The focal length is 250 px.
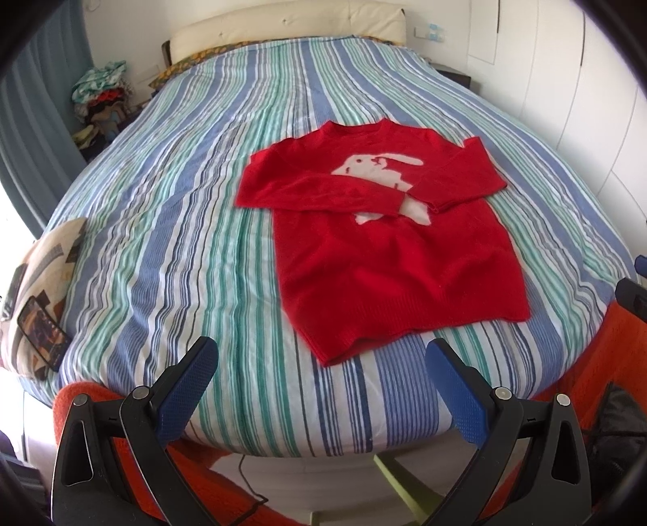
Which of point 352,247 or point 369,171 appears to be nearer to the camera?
point 352,247

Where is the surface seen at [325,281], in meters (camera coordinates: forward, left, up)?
(0.263, -0.005, -0.014)

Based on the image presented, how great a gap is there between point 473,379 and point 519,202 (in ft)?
1.403

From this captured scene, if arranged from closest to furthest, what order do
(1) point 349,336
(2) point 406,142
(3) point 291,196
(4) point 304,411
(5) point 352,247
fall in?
1. (4) point 304,411
2. (1) point 349,336
3. (5) point 352,247
4. (3) point 291,196
5. (2) point 406,142

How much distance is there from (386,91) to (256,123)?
490 mm

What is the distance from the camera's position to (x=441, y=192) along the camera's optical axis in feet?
1.099

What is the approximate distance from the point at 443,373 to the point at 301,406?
0.475 feet

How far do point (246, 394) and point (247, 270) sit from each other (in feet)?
0.448

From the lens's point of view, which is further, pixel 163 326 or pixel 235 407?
pixel 163 326

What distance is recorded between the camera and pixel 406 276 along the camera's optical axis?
260 millimetres

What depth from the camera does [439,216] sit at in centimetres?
31.0

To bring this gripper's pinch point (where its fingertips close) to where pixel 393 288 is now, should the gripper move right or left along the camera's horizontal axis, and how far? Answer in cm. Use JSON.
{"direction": "right", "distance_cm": 7.6}

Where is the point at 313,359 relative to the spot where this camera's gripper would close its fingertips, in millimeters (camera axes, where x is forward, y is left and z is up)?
(85, 6, -48)

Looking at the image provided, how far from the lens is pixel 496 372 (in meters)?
0.189

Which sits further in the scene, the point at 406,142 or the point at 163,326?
the point at 406,142

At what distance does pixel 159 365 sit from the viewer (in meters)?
0.202

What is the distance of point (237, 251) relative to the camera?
0.288 meters

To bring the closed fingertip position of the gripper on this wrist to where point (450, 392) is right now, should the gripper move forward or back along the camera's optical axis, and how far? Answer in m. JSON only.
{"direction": "back", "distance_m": 0.051}

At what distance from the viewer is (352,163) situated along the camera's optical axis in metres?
0.402

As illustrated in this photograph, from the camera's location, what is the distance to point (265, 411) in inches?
7.43

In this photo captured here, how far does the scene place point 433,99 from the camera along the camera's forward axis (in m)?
0.640

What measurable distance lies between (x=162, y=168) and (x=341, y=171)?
0.414 m

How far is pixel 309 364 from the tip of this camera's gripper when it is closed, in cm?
9.8

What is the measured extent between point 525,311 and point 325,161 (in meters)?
0.385

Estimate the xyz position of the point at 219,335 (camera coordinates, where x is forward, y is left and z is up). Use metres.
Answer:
(0.227, 0.101, -0.067)

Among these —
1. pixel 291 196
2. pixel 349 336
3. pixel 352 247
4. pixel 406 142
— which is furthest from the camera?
pixel 406 142

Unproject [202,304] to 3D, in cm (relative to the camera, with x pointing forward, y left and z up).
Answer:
(24.9, 12.8, -4.0)
